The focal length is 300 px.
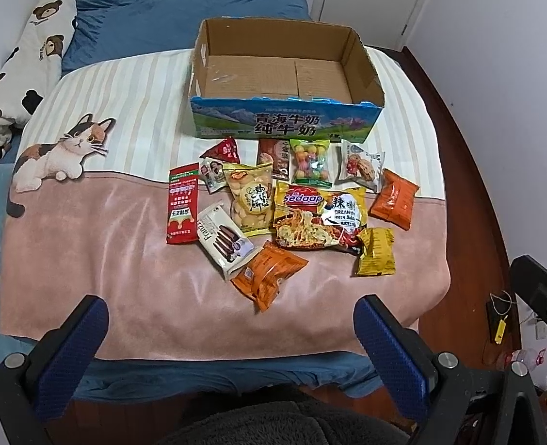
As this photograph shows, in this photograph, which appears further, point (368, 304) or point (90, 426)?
point (90, 426)

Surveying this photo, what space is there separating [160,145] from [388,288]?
1.614 ft

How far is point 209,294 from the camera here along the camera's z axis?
45.9cm

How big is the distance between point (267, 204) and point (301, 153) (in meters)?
0.118

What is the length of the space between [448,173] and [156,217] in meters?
1.786

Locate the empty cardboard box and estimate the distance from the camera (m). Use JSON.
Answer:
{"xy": [284, 84], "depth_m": 0.587}

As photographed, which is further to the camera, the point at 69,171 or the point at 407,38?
the point at 407,38

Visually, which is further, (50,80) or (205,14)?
(205,14)

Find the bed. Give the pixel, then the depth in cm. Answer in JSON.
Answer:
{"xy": [132, 258], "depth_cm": 45.2}

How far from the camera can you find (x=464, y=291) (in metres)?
1.381

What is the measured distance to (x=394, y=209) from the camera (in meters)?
0.510

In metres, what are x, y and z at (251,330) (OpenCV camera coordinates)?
(-0.032, 0.176, 0.462)

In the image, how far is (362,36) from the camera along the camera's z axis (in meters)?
1.928

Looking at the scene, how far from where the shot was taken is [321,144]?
53.9 cm

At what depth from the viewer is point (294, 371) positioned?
687mm

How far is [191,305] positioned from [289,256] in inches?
6.86

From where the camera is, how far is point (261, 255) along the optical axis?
0.454 meters

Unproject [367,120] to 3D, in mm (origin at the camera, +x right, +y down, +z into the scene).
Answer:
(168, -174, 482)

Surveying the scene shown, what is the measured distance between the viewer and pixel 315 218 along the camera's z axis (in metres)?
0.488
